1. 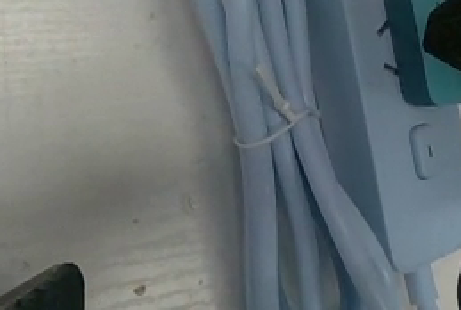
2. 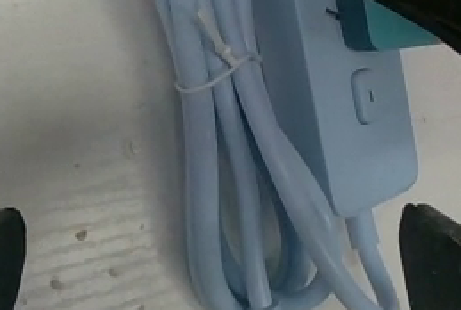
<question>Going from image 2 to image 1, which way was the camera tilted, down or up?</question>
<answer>up</answer>
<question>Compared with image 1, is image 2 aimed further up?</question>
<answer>no</answer>
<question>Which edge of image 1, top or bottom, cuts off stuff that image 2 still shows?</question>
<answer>bottom</answer>
